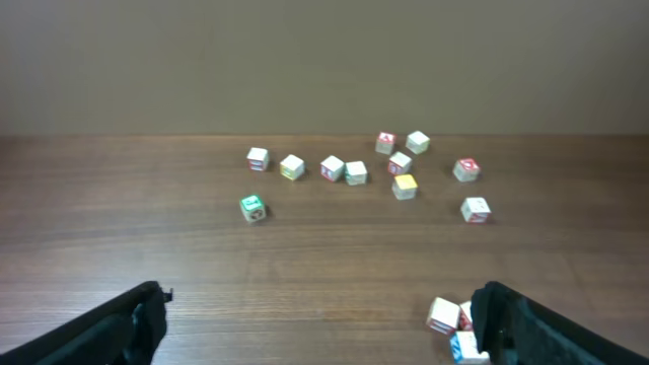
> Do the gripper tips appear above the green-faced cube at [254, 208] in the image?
no
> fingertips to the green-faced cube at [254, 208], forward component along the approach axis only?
about 15 inches
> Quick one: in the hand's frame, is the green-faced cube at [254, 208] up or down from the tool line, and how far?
down: 8 inches
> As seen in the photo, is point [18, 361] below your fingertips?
yes
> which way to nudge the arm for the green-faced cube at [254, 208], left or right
left
